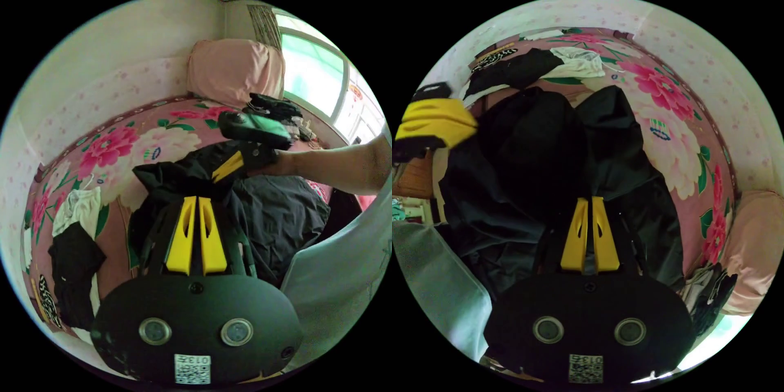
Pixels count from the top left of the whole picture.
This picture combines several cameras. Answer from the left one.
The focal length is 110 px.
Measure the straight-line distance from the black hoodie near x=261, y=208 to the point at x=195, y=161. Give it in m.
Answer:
0.36 metres
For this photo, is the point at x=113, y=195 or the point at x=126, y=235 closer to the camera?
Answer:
The point at x=126, y=235
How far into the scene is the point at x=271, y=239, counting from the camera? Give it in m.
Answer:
0.34 metres
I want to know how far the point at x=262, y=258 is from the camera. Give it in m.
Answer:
0.32 metres
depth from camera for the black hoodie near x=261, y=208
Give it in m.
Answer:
0.40 metres
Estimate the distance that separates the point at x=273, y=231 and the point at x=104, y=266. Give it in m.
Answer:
0.67 metres
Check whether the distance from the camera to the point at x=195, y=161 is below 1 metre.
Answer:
Yes
